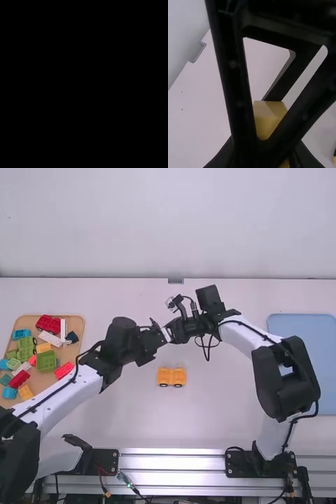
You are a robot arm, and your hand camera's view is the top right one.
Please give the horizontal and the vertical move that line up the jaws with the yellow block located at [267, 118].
Right by 0.2 cm, up by 2.8 cm.
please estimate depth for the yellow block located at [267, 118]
6.7 cm.
